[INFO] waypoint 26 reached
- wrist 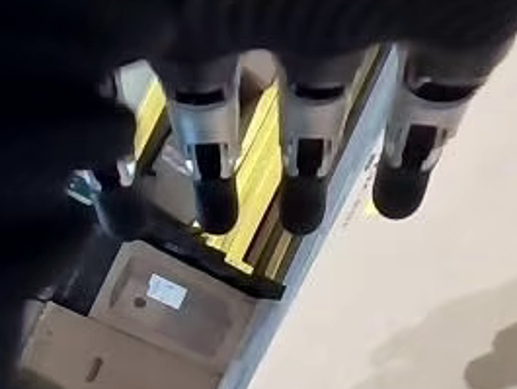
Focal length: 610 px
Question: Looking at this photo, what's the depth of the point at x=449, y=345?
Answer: around 20.3 centimeters

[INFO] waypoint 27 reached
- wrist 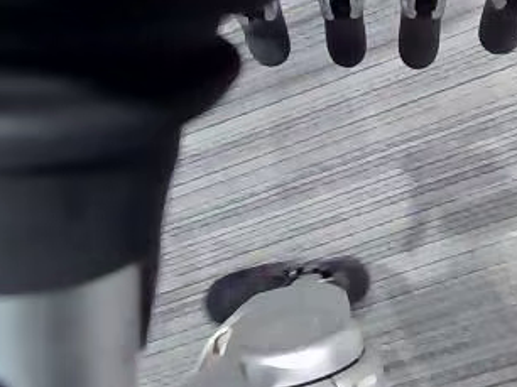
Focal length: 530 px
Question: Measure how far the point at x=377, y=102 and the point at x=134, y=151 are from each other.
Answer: around 57.4 centimeters

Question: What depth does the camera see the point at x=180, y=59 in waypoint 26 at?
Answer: around 12.2 centimeters

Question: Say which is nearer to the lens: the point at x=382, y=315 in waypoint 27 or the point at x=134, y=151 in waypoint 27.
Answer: the point at x=134, y=151 in waypoint 27

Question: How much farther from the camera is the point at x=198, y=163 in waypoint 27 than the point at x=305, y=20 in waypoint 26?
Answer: 59.0 centimeters

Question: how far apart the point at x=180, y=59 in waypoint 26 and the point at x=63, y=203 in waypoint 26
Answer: around 6.4 centimeters

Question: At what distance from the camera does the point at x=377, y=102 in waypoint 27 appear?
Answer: around 60.6 centimeters

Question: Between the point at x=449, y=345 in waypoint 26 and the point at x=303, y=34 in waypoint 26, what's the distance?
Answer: around 14.0 centimeters

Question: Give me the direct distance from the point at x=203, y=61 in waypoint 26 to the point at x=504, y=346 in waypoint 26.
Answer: around 12.2 centimeters

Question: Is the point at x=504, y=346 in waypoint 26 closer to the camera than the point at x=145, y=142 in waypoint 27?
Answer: no

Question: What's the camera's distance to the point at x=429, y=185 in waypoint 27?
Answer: around 58.2 centimeters

